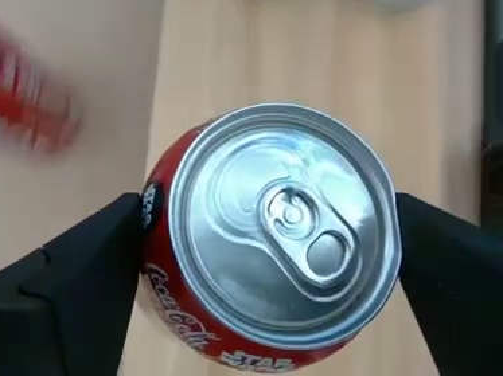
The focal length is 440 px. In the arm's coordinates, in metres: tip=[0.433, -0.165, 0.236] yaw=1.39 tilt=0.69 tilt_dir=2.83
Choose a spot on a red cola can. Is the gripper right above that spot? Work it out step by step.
Red cola can: pixel (284, 234)
Where the gripper would land: (267, 215)
Gap right in the image ≈ 0.001 m
Gap up in the image ≈ -0.006 m
Image right, in the arm's axes = (cos(yaw), sin(yaw)) = (cos(1.39), sin(1.39)) = (0.180, 0.984)
Image up, in the arm's axes = (-sin(yaw), cos(yaw)) = (-0.984, 0.180)
Move = gap right * image right + gap up * image up = 0.001 * (0.180, 0.984) + (-0.006) * (-0.984, 0.180) = (0.006, 0.000) m
New position = tip + move = (0.433, -0.165) + (0.006, 0.000) = (0.439, -0.165) m
Length of the move = sqrt(0.006^2 + 0.000^2) = 0.006 m
Lined up (within 0.02 m)? 0.006 < 0.02, so yes
